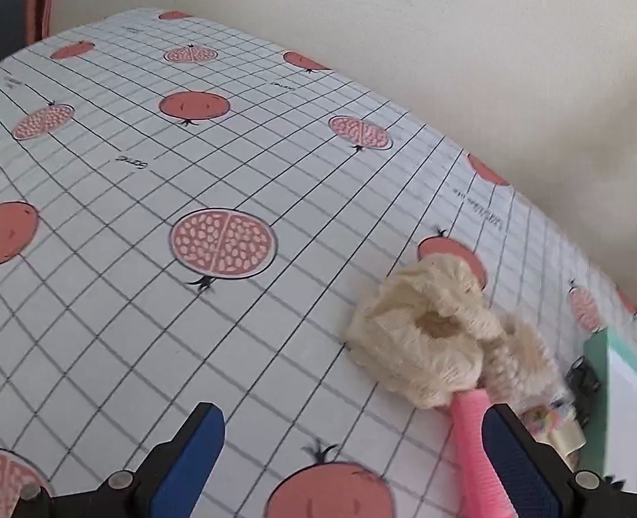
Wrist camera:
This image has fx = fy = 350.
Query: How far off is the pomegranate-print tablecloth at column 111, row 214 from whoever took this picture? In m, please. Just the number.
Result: 0.222
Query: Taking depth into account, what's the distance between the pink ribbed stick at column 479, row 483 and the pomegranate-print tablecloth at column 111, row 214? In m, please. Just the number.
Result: 0.295
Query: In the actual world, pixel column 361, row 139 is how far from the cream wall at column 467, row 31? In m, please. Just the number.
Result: 0.219
